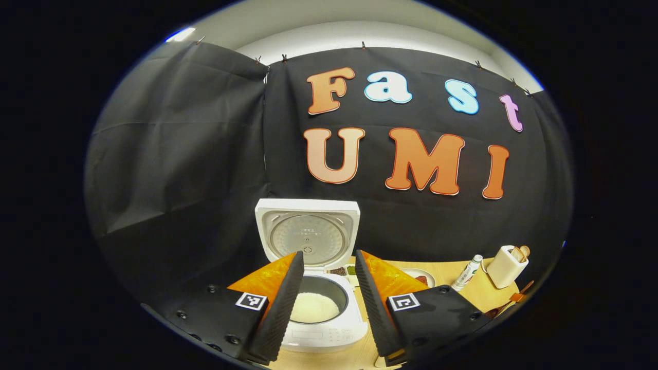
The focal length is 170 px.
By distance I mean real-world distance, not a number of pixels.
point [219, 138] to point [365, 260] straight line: 83.1 centimeters
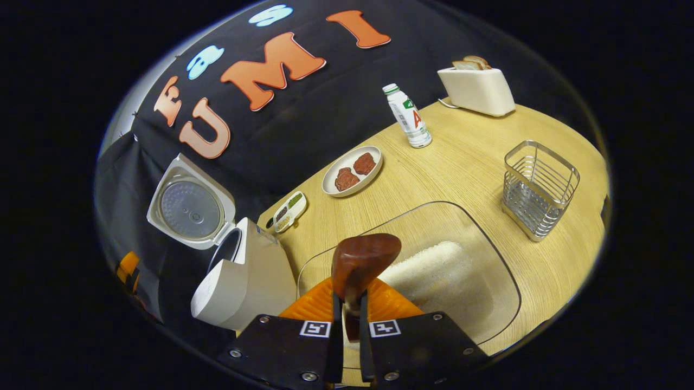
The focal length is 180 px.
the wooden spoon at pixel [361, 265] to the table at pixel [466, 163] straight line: 35.6 centimeters
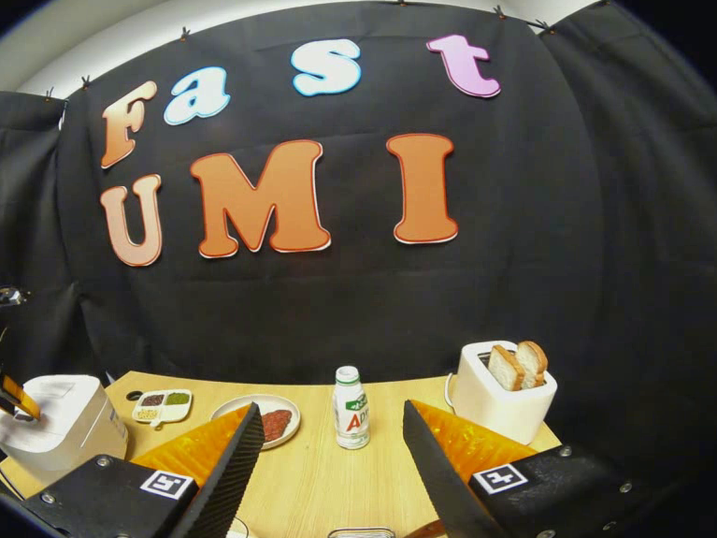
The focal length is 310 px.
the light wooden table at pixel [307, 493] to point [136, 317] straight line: 90.3 centimeters
